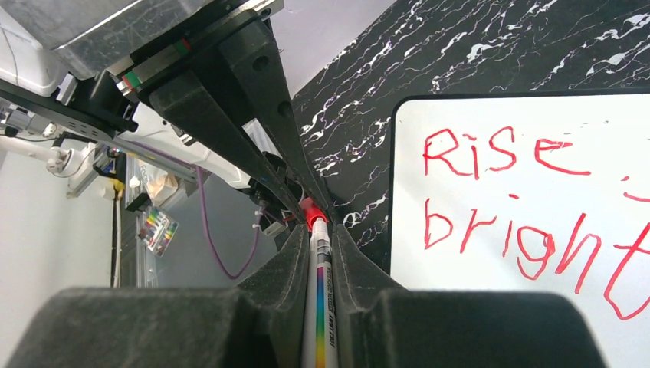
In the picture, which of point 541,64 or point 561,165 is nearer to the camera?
point 561,165

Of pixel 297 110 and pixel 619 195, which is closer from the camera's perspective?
pixel 619 195

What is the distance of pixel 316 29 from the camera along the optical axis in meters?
0.750

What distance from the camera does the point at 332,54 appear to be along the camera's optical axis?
77.8 centimetres

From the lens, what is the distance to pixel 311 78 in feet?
2.573

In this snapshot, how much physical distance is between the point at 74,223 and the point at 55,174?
1.509 m

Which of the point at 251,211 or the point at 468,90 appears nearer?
the point at 468,90

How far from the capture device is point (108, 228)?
2.638 metres

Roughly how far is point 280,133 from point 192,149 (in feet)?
1.077

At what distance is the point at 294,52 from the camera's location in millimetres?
776

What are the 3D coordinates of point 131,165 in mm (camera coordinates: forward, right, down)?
(1098, -646, -72)

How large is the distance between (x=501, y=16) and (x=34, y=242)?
277.4 centimetres

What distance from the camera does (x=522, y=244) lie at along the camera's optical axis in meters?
0.318

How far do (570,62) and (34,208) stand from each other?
297.5 centimetres

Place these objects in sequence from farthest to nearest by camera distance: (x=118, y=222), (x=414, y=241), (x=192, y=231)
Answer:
(x=118, y=222), (x=192, y=231), (x=414, y=241)

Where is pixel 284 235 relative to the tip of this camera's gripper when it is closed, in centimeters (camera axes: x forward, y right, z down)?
(50.0, -7.2, 7.6)

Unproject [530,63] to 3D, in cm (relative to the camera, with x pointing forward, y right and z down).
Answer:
(49.7, 31.0, -18.8)

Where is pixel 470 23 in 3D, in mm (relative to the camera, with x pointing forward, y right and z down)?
(585, 257, -292)

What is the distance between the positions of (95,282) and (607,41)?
2854 mm

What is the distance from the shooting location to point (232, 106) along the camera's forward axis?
166 millimetres

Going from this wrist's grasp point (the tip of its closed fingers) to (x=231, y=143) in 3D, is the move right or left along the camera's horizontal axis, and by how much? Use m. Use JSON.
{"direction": "left", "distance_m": 0.039}

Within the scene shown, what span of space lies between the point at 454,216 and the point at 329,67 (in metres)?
0.526

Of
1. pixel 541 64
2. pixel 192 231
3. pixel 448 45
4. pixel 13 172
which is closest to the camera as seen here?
pixel 541 64

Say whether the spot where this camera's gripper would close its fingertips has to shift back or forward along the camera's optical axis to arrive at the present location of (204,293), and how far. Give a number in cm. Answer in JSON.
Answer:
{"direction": "back", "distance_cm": 11.6}

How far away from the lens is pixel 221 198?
812 mm

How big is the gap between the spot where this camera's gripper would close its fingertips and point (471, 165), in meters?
0.244

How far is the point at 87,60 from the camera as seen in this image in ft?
0.282
